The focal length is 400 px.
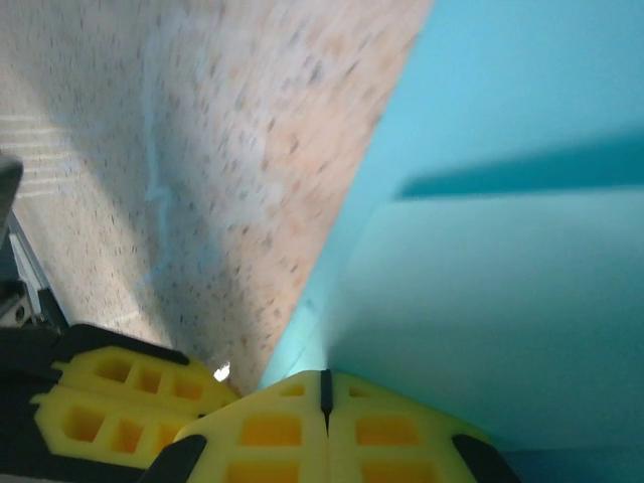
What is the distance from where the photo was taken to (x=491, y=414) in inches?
2.52

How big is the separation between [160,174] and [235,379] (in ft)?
0.252

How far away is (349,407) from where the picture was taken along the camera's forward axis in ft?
0.233

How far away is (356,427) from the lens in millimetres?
66

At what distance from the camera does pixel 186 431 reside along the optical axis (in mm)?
64

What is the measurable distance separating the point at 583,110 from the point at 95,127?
0.642ft

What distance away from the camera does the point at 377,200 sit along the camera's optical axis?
0.237 feet

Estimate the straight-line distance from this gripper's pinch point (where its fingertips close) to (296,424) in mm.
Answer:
26

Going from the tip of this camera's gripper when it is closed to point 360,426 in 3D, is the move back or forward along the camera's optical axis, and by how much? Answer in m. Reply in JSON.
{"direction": "back", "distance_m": 0.025}

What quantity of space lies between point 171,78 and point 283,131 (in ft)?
0.179

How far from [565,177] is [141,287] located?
7.14 inches

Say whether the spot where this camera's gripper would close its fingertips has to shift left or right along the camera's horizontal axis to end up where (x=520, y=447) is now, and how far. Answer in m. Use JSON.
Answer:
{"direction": "right", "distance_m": 0.030}

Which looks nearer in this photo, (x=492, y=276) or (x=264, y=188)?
(x=492, y=276)

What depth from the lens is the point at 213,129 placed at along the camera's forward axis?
108mm

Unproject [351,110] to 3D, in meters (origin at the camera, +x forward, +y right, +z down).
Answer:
(0.072, 0.005, -0.025)

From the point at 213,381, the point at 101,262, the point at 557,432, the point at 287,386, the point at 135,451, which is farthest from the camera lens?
the point at 101,262

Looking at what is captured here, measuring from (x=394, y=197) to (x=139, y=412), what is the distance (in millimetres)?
94

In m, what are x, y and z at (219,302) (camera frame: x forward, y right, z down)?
(0.129, -0.034, 0.019)

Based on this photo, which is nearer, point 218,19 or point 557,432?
point 557,432

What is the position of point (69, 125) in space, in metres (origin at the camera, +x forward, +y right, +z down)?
(0.211, -0.137, -0.065)

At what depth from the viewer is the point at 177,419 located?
11.3 centimetres

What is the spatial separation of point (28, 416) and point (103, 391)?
0.058 ft

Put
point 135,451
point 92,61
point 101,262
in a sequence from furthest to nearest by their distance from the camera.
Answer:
1. point 101,262
2. point 92,61
3. point 135,451

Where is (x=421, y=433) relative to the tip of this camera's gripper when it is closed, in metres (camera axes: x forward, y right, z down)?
(-0.029, 0.015, -0.004)

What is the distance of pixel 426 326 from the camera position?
0.069m

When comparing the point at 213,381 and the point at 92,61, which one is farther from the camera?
the point at 92,61

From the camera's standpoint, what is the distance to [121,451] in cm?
10.3
